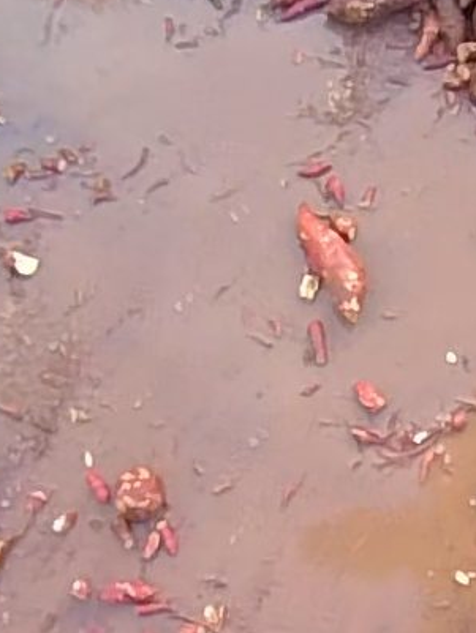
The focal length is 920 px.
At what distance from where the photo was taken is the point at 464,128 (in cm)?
136.5

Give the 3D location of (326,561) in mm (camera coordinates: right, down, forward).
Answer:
(117, 315, 1207)

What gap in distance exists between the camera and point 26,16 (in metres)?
1.455

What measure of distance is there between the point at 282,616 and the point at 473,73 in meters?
0.823

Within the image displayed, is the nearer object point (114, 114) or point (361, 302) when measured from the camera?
point (361, 302)

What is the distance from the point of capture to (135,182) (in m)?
1.368

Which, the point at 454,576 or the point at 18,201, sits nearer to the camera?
the point at 454,576

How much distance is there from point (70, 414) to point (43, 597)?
23.3 centimetres

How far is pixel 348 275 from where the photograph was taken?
126.2 centimetres

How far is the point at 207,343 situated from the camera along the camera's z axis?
1302 millimetres

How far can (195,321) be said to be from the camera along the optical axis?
51.72 inches

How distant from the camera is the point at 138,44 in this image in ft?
4.763

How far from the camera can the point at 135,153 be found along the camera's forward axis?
1.379 metres

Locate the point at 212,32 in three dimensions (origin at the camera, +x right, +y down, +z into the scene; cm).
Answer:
(-3.9, -45.4, 145.3)

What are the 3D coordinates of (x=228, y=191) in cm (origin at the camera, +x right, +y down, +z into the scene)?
(-1.2, -18.5, 135.7)

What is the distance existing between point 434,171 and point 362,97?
163 mm

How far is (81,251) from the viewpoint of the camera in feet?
4.449

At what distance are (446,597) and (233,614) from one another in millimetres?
274

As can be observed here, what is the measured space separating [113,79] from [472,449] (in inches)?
30.35

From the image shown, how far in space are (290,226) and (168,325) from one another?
0.226 m
